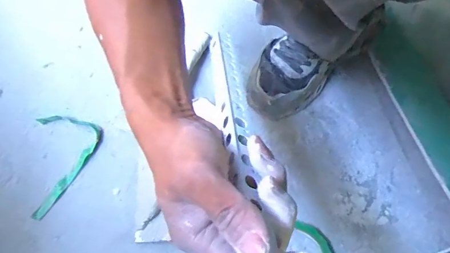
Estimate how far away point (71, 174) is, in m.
0.494
